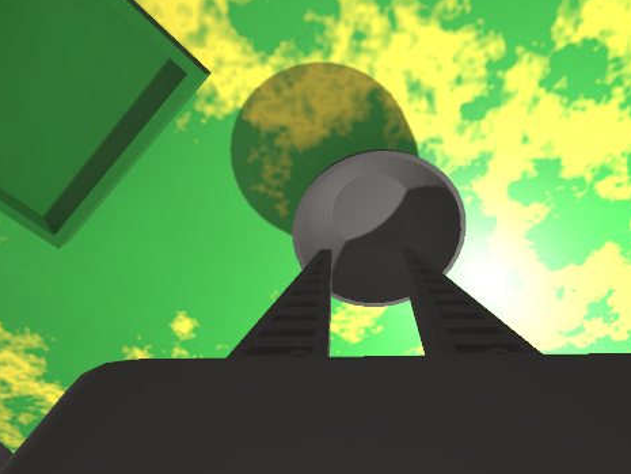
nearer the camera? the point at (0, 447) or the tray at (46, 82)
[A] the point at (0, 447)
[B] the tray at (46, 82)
[B] the tray at (46, 82)

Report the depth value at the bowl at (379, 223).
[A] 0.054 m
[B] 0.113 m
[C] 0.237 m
[C] 0.237 m

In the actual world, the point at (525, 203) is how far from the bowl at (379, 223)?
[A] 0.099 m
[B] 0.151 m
[A] 0.099 m

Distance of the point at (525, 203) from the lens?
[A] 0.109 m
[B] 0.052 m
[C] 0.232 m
[C] 0.232 m

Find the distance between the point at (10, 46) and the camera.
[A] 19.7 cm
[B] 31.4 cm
[A] 19.7 cm

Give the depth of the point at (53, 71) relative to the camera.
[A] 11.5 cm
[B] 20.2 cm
[B] 20.2 cm

